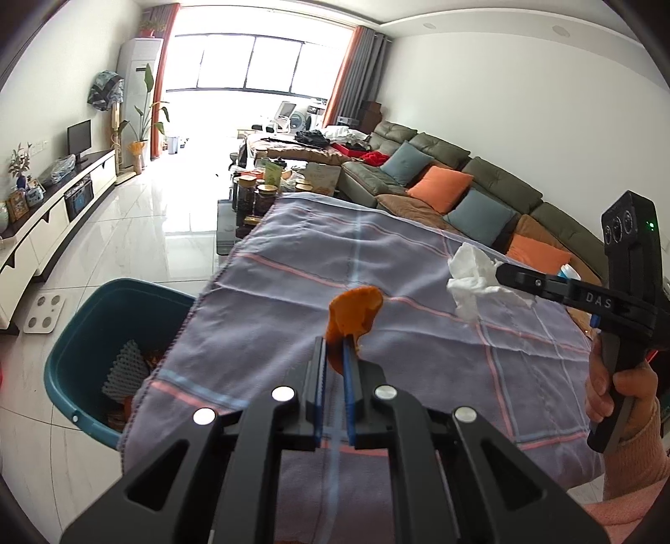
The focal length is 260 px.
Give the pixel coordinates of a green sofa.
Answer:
(481,187)

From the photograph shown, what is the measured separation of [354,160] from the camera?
90.59 inches

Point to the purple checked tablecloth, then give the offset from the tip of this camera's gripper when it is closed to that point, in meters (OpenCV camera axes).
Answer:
[294, 293], offset (-0.039, -0.021, 0.105)

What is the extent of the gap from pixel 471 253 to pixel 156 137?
370.0 cm

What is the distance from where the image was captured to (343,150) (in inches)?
96.58

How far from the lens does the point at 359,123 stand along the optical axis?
10.090 ft

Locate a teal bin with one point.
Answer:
[108, 351]

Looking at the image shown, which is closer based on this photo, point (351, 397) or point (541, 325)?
point (351, 397)

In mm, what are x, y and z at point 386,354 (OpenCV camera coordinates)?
(42, 64, 207)

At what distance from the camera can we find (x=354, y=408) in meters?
0.074

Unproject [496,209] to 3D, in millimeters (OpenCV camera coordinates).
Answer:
(1047, -446, 1406)

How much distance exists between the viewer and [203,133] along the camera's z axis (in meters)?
3.556

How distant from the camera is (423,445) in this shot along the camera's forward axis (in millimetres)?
55

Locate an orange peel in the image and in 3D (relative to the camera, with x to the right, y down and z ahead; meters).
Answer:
(354,312), at (0.008, 0.016, 0.117)

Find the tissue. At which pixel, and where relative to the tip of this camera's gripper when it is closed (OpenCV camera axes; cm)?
(475,278), offset (11.0, -3.5, 5.2)

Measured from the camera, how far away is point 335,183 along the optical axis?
116.0cm

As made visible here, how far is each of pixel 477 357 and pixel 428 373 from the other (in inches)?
2.89

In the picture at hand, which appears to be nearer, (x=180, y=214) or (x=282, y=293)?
(x=282, y=293)

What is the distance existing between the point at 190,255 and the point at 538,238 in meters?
2.119

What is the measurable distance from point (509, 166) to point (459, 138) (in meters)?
0.642

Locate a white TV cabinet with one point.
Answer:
(50, 209)

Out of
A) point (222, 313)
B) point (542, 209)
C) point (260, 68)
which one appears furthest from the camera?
point (260, 68)

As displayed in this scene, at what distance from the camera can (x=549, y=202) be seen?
1316mm
